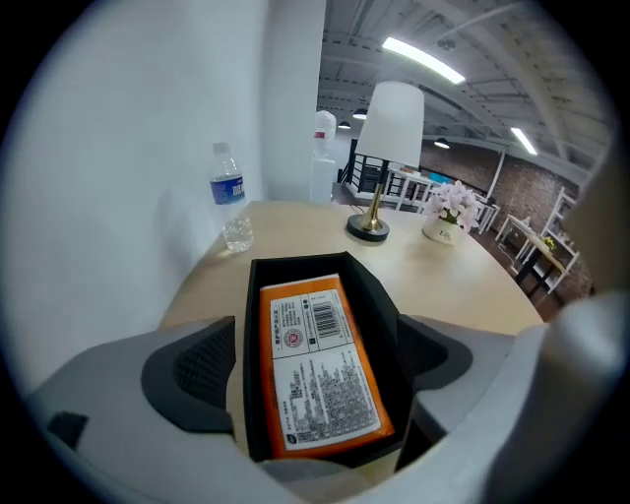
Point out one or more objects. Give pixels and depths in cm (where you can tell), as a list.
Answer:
- pack (307, 331): 12.0 cm
- container (383, 307)

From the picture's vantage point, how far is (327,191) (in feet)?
4.96

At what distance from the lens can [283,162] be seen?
2.378ft

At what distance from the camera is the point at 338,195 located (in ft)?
10.47

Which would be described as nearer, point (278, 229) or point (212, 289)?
point (212, 289)

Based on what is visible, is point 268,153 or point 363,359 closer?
point 363,359

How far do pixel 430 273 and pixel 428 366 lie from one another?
0.33 m

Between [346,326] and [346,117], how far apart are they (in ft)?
17.69

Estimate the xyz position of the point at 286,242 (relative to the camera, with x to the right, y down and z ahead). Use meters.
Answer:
(-0.073, -0.021, 0.364)

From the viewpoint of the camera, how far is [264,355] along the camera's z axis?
4.10 inches

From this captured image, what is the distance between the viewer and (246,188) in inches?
20.23

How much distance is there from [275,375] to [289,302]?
0.220 ft

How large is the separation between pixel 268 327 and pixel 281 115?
0.87m

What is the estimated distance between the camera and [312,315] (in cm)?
13.3

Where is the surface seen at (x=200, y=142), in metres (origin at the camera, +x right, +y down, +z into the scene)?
(-0.255, -0.240, 0.231)

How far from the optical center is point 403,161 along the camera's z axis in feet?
0.90

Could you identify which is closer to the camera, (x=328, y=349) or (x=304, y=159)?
(x=328, y=349)

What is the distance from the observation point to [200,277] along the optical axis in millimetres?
253
